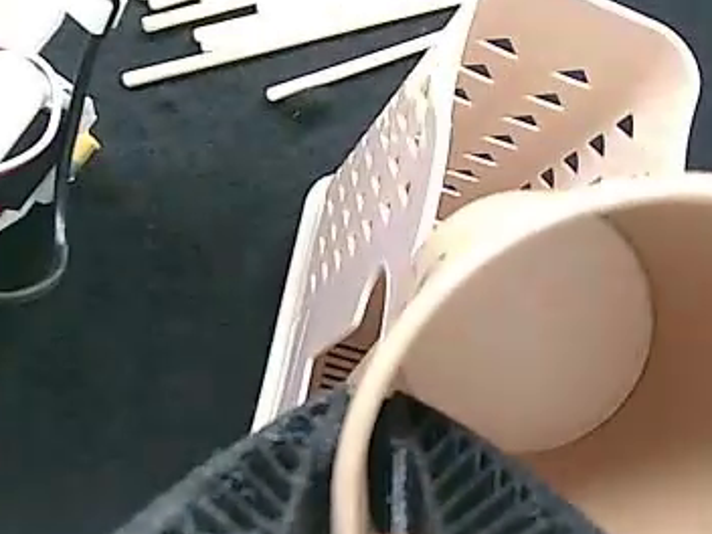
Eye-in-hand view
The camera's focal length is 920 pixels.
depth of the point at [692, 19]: 48 centimetres
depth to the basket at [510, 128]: 30 centimetres
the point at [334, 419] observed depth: 12 centimetres
